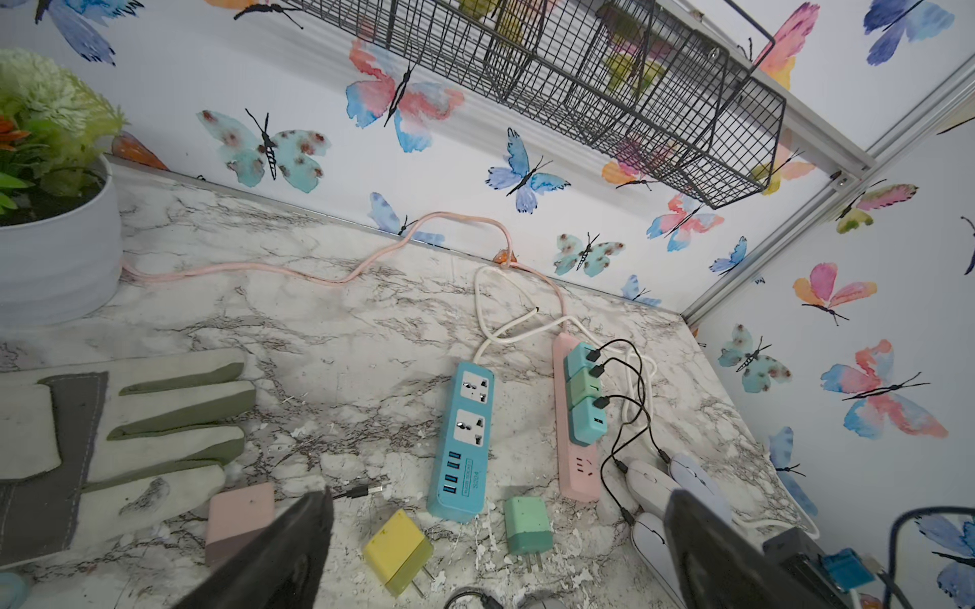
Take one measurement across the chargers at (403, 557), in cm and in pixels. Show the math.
Real size ≈ 4.5 cm
Edges: (377, 533), (418, 571)
Size in the image = √((418 - 377)² + (571 - 533)²) = 56 px
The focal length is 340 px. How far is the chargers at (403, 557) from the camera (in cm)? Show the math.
Distance from the camera = focal length × real size / size in the image = 340 × 4.5 / 56 = 27.3 cm
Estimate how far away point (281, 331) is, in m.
0.384
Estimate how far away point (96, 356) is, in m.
0.299
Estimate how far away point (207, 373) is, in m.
0.323
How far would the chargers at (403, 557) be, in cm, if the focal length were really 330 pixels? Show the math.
Distance from the camera = focal length × real size / size in the image = 330 × 4.5 / 56 = 26.5 cm
